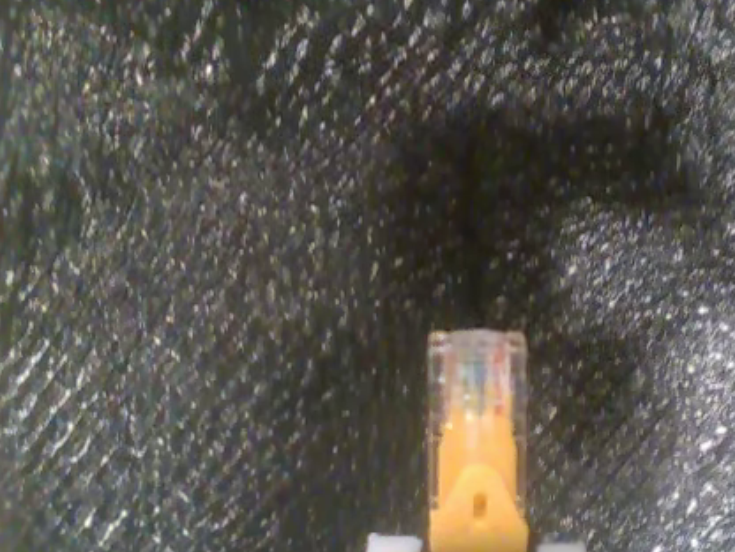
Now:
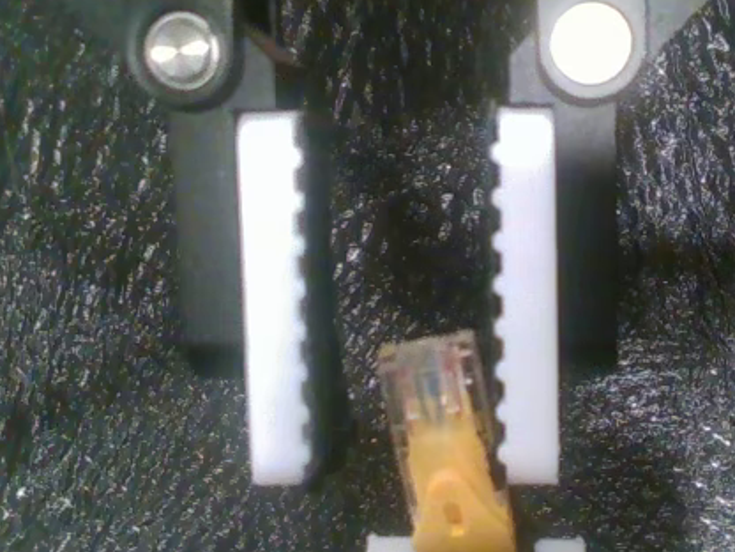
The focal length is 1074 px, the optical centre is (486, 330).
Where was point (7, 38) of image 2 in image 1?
out of view
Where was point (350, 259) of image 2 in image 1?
[427, 25]
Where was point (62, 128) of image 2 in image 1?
out of view
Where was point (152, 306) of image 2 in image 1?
[210, 72]
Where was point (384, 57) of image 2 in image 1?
out of view
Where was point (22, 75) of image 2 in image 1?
out of view
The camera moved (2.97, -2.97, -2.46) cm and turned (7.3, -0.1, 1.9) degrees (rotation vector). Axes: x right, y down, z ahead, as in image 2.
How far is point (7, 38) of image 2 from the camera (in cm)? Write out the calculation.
In image 1: out of view, so can't triangulate
Depth by eye ≈ 44.4 cm
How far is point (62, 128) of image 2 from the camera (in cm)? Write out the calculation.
In image 1: out of view, so can't triangulate
Depth by eye ≈ 43.6 cm
